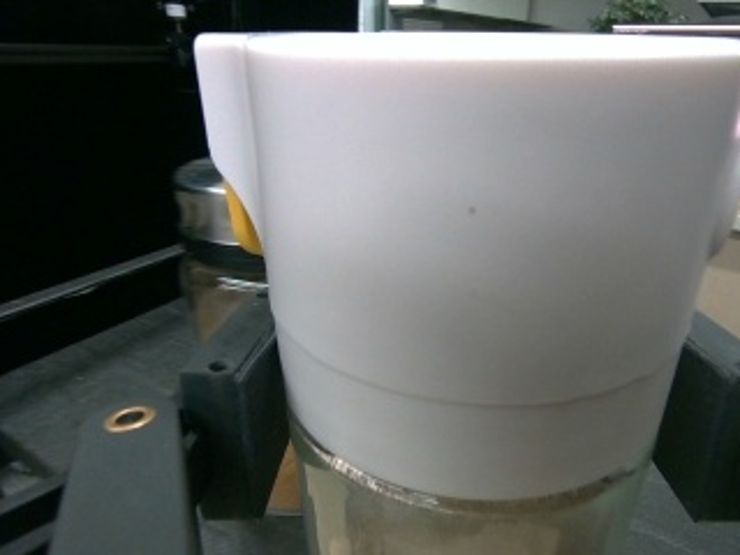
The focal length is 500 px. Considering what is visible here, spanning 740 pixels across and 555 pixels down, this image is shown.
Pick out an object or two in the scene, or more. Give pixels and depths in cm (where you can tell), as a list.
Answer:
- white-lidded jar (491, 264): 4.8 cm
- silver-lidded jar (202, 232)

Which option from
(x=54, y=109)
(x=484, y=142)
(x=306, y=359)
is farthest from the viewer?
(x=54, y=109)

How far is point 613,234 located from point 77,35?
1435mm

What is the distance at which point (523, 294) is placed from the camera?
0.05m

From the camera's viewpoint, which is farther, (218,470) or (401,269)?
(218,470)

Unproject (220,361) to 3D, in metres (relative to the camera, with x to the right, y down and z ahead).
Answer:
(-0.021, 0.012, 0.074)

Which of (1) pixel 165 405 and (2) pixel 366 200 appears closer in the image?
(2) pixel 366 200

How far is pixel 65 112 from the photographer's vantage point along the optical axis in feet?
3.87

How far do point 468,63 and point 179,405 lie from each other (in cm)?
5.8

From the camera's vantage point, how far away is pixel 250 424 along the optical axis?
7.4cm

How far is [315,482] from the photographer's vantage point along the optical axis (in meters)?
0.08

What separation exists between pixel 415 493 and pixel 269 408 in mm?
28

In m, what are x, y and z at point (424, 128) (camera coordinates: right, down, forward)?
(0.005, -0.013, 0.045)

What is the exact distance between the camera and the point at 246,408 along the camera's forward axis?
0.237 feet

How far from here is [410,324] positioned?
0.174 ft

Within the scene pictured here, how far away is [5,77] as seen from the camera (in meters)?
1.09

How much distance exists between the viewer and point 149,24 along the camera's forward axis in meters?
1.30
